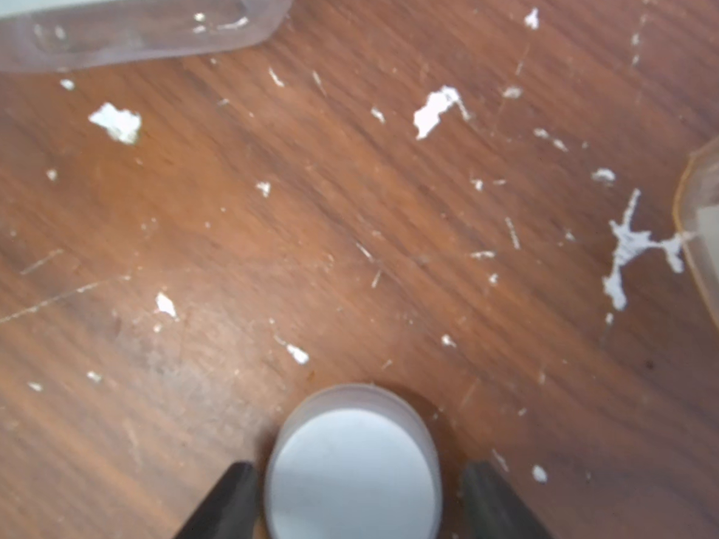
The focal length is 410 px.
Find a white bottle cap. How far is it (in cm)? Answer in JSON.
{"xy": [352, 473], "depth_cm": 9.0}
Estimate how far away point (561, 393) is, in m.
0.10
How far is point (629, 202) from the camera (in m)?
0.11
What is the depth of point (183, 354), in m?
0.11
